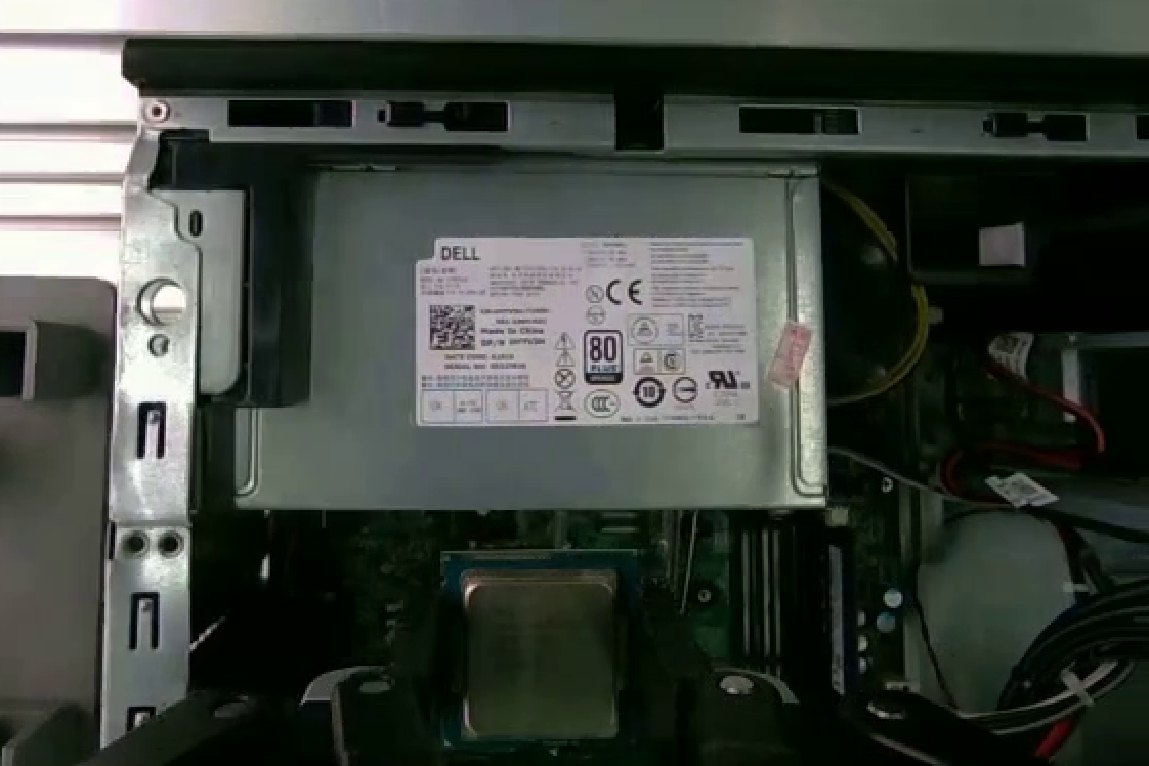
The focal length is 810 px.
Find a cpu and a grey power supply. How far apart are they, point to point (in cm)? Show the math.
Cpu: pixel (541, 650), depth ≈ 15.0 cm
Grey power supply: pixel (558, 338), depth ≈ 18.4 cm
Difference across the image ≈ 5.7 cm
Depth difference = 18.4 - 15.0 = 3.4 cm
Distance = √(difference across the image² + depth difference²) = √(5.7² + 3.4²) = 6.6 cm
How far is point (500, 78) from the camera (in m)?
0.175
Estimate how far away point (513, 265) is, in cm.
18.5
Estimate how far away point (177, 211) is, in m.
0.170
